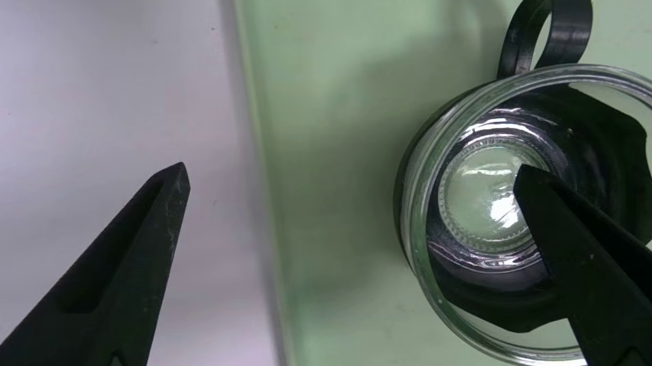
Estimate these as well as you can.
**Question:** The cup at (487,206) is how far from the camera? Not visible? Then just say not visible.
**Answer:** about 15.7 centimeters

